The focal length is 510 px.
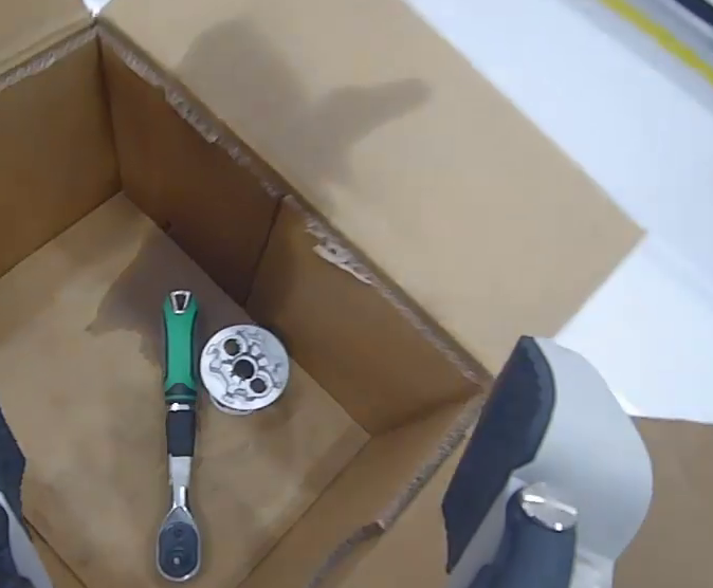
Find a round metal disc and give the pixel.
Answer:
(240, 370)

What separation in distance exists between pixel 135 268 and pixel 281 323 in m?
0.124

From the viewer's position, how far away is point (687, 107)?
1.777 meters

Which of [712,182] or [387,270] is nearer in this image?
[387,270]

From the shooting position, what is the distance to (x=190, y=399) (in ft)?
1.105

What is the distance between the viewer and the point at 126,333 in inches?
14.01

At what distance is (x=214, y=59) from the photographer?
265 mm

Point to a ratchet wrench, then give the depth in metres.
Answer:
(177, 442), 0.323 metres

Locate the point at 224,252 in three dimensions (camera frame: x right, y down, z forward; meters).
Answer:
(-0.091, -0.027, 0.350)

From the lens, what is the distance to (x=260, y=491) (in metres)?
0.346

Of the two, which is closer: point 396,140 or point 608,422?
point 608,422

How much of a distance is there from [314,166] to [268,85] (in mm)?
51

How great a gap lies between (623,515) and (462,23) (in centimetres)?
178.2

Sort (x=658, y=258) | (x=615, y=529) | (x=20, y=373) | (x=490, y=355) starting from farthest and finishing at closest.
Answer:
(x=658, y=258) → (x=20, y=373) → (x=490, y=355) → (x=615, y=529)

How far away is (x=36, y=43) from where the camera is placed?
0.808ft

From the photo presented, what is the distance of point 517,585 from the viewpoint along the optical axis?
0.223 feet

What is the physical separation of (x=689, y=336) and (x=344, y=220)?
1.464 meters

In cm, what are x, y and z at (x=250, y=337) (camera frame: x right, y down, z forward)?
(-6.9, 3.0, 32.6)

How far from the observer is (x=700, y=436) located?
6.71 inches
